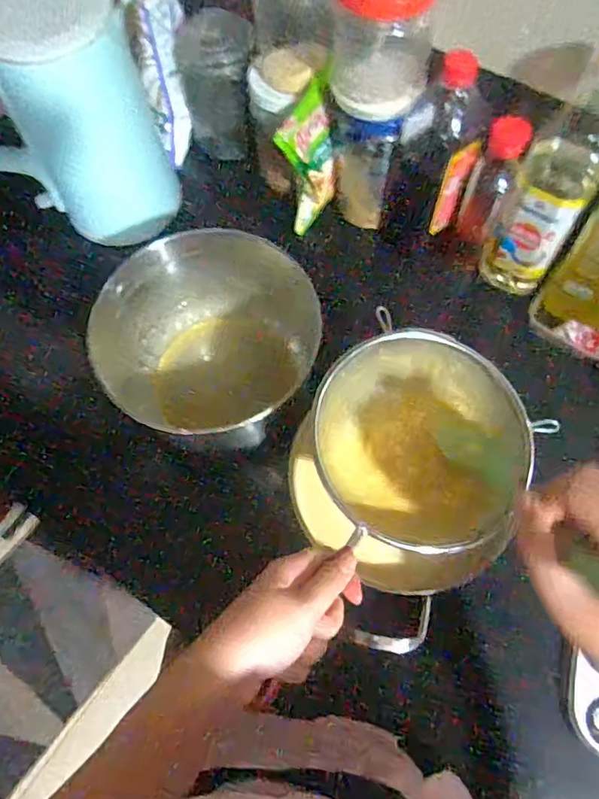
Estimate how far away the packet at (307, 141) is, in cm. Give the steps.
Opposite edges: (326, 68), (298, 236)
Actual size ≈ 20.7 cm
Size in the image = sqrt((326 - 298)^2 + (236 - 68)^2) = 170 px
Focal length ≈ 550 px
Distance = focal length * actual size / size in the image = 550 * 20.7 / 170 = 67.0 cm
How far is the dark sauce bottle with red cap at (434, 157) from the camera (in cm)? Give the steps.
Opposite edges: (469, 51), (406, 240)
Actual size ≈ 21.7 cm
Size in the image = sqrt((469 - 406)^2 + (240 - 51)^2) = 199 px
Distance = focal length * actual size / size in the image = 550 * 21.7 / 199 = 60.0 cm
